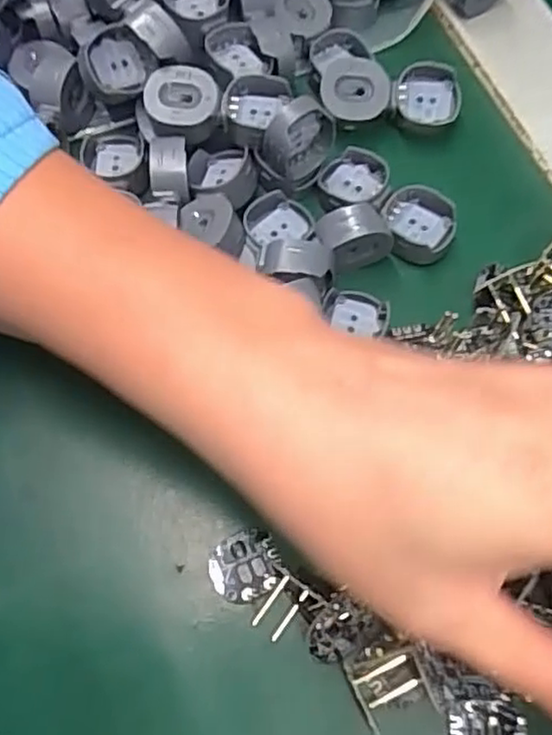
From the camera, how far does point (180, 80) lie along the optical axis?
26.6 cm

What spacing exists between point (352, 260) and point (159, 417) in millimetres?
118

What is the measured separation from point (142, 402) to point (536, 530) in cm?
9.7

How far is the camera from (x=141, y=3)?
0.879 ft

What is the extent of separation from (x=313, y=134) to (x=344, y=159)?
19 mm

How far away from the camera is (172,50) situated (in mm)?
264

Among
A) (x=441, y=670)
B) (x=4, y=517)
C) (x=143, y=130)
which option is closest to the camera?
(x=441, y=670)

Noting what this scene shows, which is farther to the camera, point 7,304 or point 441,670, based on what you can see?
point 441,670

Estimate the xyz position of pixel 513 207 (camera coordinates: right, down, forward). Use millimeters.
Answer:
(96, -64, 279)

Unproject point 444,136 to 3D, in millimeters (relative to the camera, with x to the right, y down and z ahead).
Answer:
(71, -97, 291)

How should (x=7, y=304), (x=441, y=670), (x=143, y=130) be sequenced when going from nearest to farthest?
(x=7, y=304) → (x=441, y=670) → (x=143, y=130)

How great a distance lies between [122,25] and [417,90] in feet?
0.393

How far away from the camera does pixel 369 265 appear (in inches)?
10.66

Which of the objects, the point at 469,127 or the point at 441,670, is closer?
the point at 441,670

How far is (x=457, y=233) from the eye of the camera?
0.886 feet

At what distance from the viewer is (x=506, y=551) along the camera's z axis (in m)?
0.141

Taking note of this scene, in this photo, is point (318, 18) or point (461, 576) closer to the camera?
point (461, 576)

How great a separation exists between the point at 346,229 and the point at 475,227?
2.36 inches

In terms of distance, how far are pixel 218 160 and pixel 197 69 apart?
34 millimetres

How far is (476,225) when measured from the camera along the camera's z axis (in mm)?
273

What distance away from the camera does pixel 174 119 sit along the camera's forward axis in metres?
0.262

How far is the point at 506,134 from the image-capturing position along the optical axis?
0.966ft

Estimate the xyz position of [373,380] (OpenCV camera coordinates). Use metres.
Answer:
(0.023, 0.003, 0.159)
